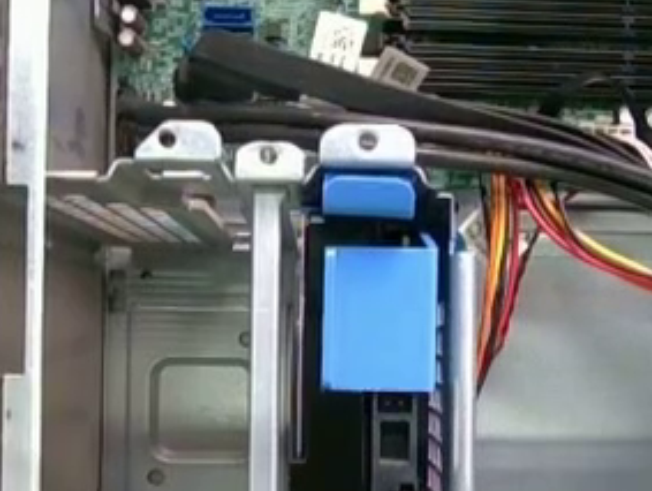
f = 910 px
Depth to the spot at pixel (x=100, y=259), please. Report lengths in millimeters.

309 millimetres

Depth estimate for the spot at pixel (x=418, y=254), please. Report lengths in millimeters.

168 millimetres

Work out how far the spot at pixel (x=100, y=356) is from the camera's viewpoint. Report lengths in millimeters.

310 millimetres

